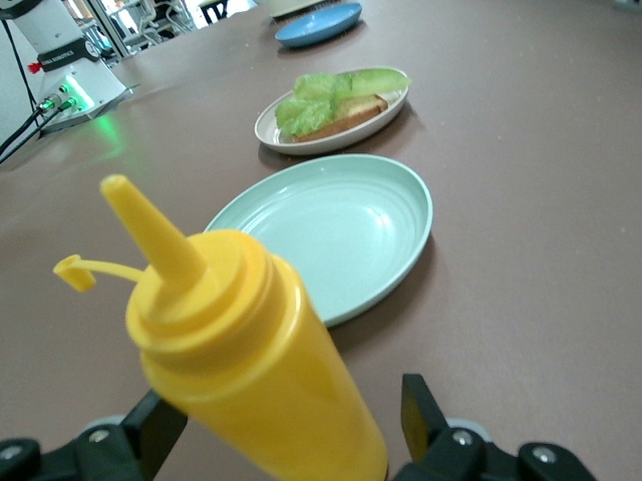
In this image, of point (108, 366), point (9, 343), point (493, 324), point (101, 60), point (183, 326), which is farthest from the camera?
point (101, 60)

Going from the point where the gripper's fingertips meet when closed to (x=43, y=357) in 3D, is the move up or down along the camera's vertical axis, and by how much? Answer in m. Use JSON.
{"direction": "down", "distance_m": 0.039}

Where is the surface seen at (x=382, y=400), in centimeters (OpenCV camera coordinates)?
(3.2, 8.7, 21.2)

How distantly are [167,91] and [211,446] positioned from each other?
86.8 centimetres

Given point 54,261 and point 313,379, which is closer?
point 313,379

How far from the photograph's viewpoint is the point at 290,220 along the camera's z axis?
1.160ft

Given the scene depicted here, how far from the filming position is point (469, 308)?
238 millimetres

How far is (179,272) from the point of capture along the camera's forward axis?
0.275ft

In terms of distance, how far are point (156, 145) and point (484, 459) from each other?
2.161 feet

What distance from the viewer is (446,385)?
20.7cm

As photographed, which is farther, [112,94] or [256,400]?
[112,94]

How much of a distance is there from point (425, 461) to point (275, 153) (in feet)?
1.407

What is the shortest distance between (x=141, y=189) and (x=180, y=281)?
0.495 m

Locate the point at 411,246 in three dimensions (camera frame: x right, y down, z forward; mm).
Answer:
(63, 3, 277)

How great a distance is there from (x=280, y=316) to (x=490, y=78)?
0.469m

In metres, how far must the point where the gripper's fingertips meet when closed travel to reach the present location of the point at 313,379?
0.066

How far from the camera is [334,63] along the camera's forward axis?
672 mm

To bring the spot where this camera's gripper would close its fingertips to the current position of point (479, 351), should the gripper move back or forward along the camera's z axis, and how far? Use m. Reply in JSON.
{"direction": "forward", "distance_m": 0.052}

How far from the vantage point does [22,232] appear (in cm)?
54.1

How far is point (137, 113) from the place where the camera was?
825mm

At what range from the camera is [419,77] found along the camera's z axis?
0.519 m

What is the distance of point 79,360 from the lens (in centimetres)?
31.1

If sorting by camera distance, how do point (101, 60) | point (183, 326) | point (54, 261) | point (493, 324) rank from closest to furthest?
point (183, 326), point (493, 324), point (54, 261), point (101, 60)

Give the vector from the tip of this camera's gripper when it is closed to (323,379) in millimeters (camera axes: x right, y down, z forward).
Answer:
(11, -22, -56)

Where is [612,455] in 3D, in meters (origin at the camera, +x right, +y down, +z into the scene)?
(0.123, 0.091, 0.164)

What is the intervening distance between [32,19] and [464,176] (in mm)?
1007
